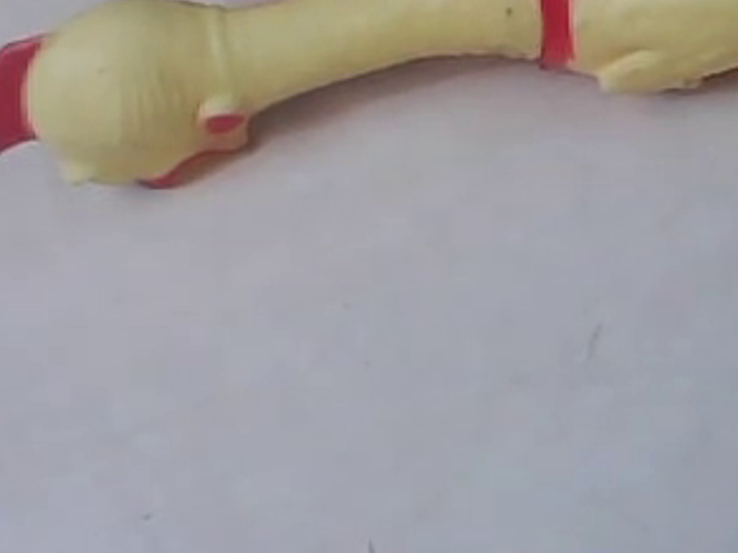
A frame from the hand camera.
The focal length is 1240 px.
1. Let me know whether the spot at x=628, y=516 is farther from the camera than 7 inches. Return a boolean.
true
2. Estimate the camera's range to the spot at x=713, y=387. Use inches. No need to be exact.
13 inches
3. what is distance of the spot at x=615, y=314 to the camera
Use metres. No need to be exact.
0.34 metres
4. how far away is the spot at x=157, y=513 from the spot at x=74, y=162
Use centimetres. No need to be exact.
10 centimetres
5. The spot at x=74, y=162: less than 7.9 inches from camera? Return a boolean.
false
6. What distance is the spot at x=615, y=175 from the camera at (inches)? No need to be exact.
14 inches
